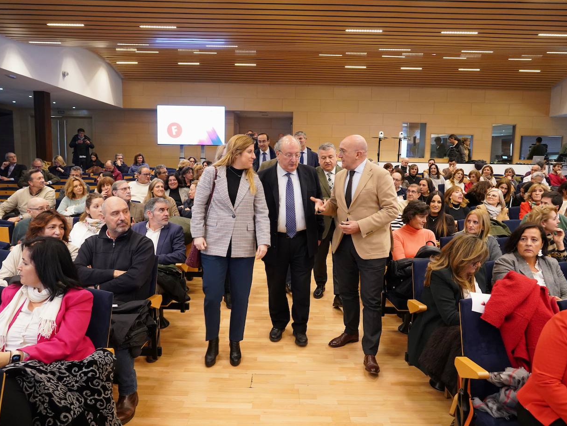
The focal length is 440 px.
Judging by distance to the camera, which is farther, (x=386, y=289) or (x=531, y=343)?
(x=386, y=289)

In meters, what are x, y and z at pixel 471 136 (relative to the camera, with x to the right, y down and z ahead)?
(6.41, -2.59, 14.96)

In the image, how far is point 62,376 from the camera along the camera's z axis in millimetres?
1817

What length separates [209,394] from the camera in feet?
8.96

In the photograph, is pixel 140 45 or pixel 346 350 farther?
pixel 140 45

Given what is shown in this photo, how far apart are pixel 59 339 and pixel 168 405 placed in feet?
2.93

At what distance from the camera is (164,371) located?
303 centimetres

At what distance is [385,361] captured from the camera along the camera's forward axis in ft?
10.7

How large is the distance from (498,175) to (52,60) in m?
11.5

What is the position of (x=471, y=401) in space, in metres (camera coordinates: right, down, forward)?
(0.87, 0.87, 2.02)

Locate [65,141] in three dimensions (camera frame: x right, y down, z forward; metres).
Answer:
(-8.07, -2.64, 16.20)

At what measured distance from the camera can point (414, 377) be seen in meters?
3.02

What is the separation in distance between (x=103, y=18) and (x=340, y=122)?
856 cm

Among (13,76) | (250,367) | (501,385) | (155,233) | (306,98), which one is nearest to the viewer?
(501,385)

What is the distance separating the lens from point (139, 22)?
8.31m

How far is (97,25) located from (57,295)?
26.1 ft

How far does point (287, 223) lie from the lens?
3.29 m

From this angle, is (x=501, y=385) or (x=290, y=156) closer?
(x=501, y=385)

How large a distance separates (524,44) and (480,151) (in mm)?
5773

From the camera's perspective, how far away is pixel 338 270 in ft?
10.6

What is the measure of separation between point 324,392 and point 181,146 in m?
11.5

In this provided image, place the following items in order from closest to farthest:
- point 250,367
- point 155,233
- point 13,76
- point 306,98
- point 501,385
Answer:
point 501,385 → point 250,367 → point 155,233 → point 13,76 → point 306,98

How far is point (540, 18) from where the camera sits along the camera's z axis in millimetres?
7893
